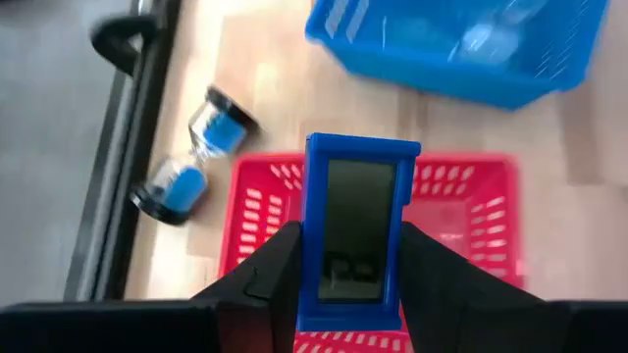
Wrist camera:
Horizontally, the gripper falls on this side of the red tray at (461, 196) in the photo: left
If the red tray at (461, 196) were picked up and set down at the blue-framed dark rectangle at (357, 232), it would have traveled across the image to the left.
Judged by distance to the camera, the blue-framed dark rectangle at (357, 232) versus the red tray at (461, 196) is closer.
